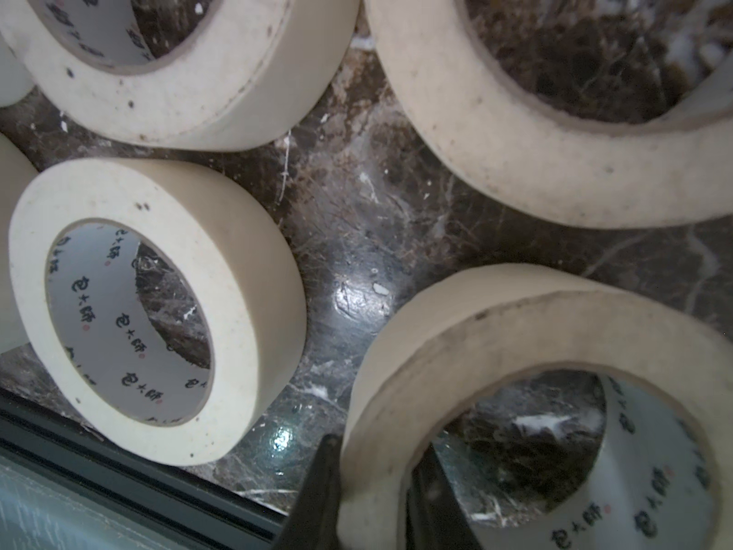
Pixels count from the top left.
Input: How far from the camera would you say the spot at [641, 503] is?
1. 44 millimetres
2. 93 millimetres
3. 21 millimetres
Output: 2
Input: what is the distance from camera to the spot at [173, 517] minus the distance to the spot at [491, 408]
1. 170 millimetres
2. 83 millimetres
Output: 2
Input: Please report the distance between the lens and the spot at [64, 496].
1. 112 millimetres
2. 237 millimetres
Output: 2
